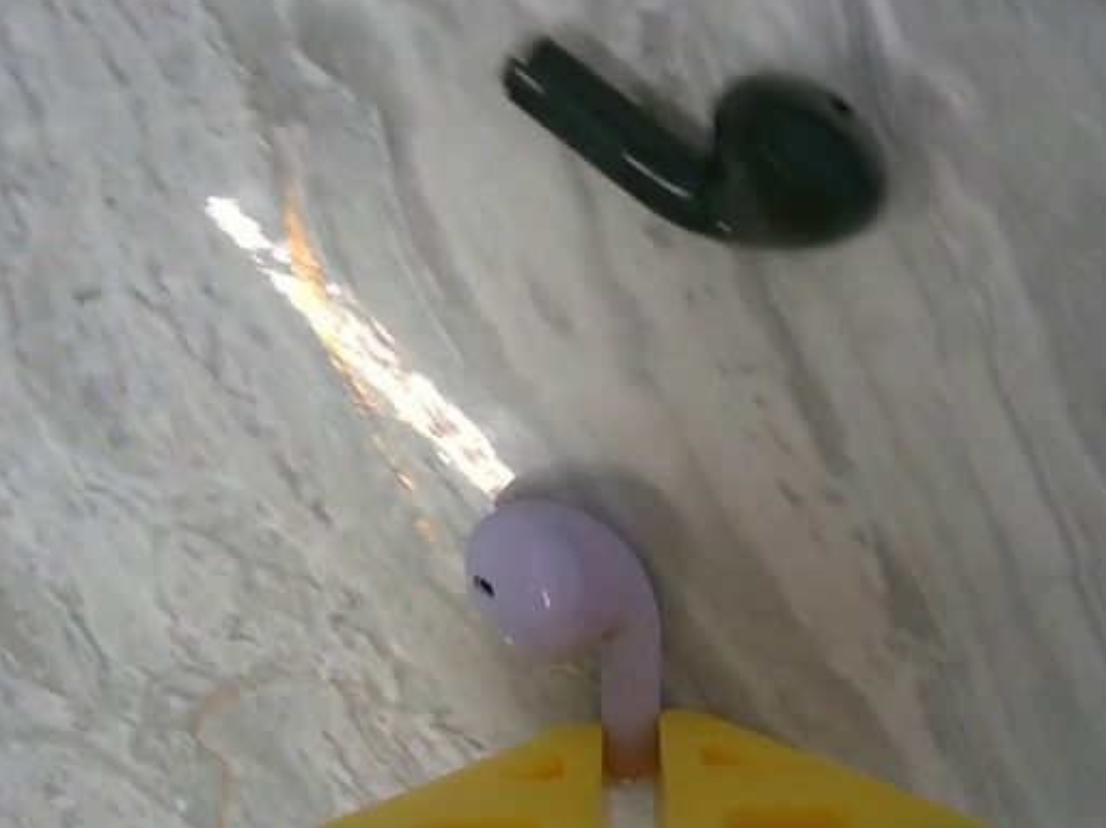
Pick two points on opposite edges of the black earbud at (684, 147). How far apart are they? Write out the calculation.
Physical span ≈ 2.8 cm
Edges: (543, 126), (882, 177)
Span in the image = sqrt((882 - 543)^2 + (177 - 126)^2) = 343 px
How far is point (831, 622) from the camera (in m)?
0.086
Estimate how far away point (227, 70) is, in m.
0.077
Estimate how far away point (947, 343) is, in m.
0.076
